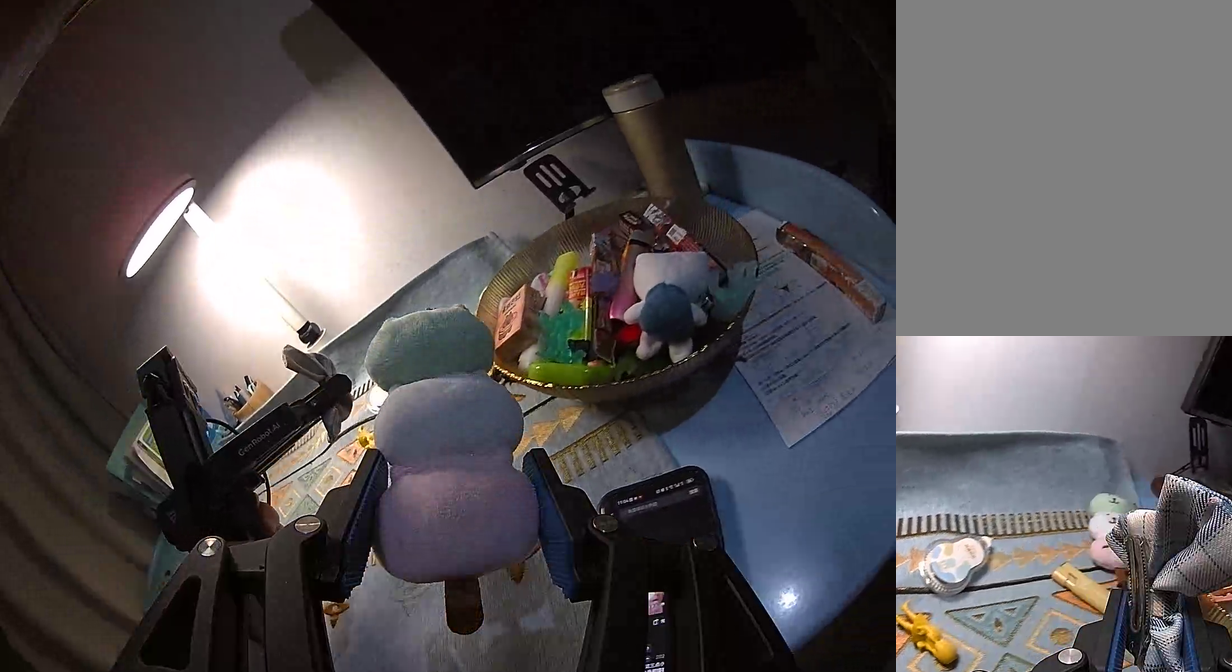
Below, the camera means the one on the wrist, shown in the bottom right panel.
> Give me the direct distance from the plaid fabric bow at (x=1194, y=546) to the blister pack at (x=957, y=561). Answer in a sentence.
My estimate is 22.1 centimeters.
> checking depth order, the blister pack at (x=957, y=561) or the plaid fabric bow at (x=1194, y=546) nearer the camera? Answer in a sentence.
Pretty sure it's the plaid fabric bow.
> how far away is the yellow tube at (x=1080, y=586) from the camera in this shot
Tell me briefly.
About 27.9 centimeters from the camera.
> Identify whichever of the woven blue mat at (x=904, y=481) and pixel (x=914, y=608) lies farther from the camera. Tell me briefly.
The woven blue mat at (x=904, y=481), by depth.
> the depth at pixel (x=1099, y=638)? Tell me briefly.
Close to 8.6 centimeters.
